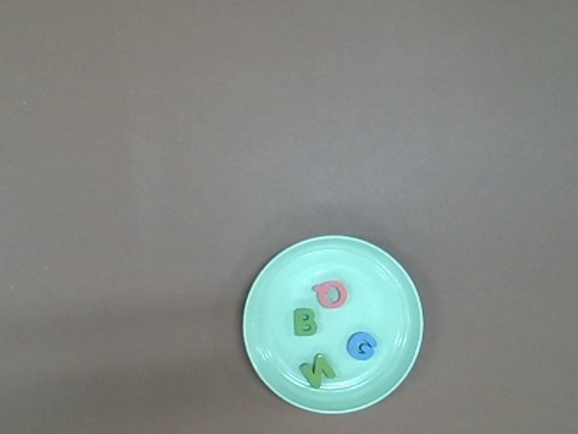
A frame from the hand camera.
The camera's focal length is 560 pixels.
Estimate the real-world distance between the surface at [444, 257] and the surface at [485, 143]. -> 13.5 centimeters
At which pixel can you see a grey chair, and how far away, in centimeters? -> There isn't a grey chair in this view.
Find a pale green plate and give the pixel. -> [276, 286]
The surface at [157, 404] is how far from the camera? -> 62.6 centimeters
